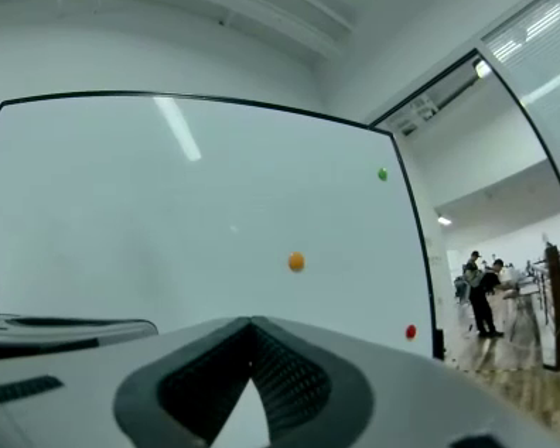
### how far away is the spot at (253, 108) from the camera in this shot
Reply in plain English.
The range from the camera to the spot at (253, 108) is 47.9cm.

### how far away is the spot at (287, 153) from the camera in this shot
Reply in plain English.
The range from the camera to the spot at (287, 153) is 46.7cm.

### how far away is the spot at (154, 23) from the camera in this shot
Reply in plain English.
The range from the camera to the spot at (154, 23) is 105.2cm.

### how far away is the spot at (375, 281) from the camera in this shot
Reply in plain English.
The range from the camera to the spot at (375, 281) is 44.2cm.

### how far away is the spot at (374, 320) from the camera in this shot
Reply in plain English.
The range from the camera to the spot at (374, 320) is 41.5cm.

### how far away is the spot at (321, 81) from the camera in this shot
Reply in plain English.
The range from the camera to the spot at (321, 81) is 187.6cm.

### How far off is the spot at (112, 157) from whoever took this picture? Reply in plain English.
The picture puts the spot at (112, 157) at a depth of 33.1cm.

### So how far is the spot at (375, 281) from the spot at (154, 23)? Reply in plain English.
A string stretched from the spot at (375, 281) to the spot at (154, 23) would measure 209.4cm.

